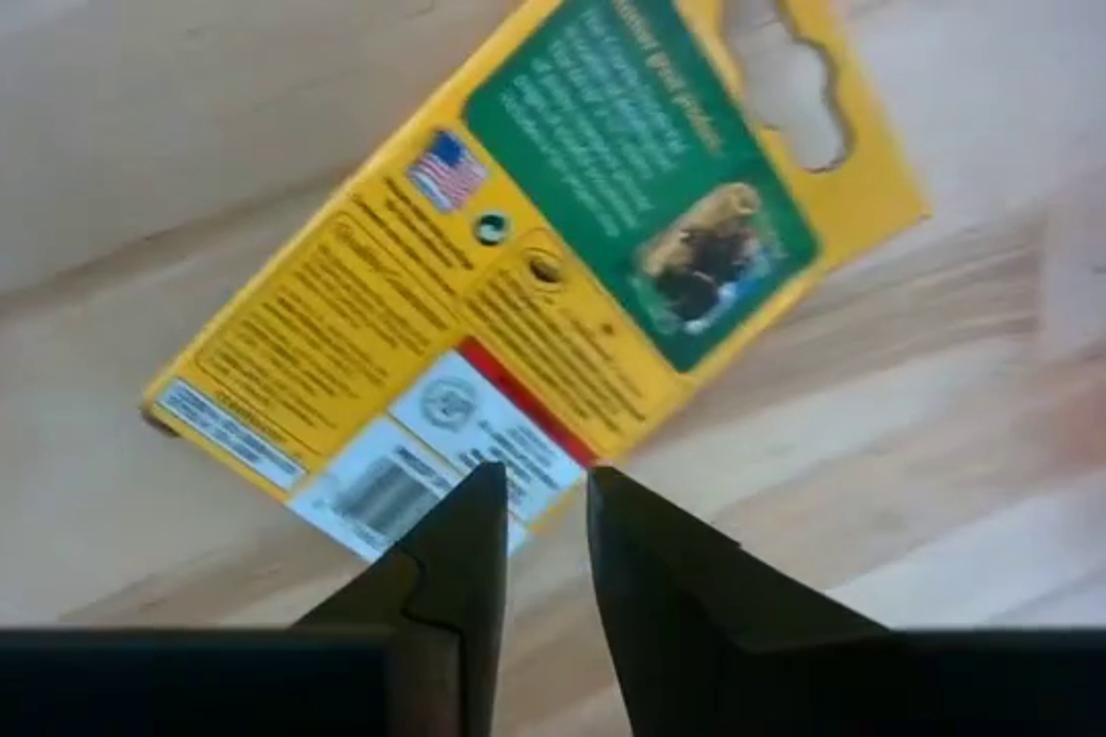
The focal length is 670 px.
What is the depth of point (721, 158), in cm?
10.3
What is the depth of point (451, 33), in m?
0.096
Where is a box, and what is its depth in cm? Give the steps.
Position in the image: (578, 232)
Edge pixels: (412, 117), (660, 420)
Apparent span = sqrt((660 - 412)^2 + (420 - 117)^2) = 392 px
Real span: about 6.4 cm
Depth = focal length * real span / apparent span = 670 * 6.4 / 392 = 10.9 cm
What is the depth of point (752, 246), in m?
0.110
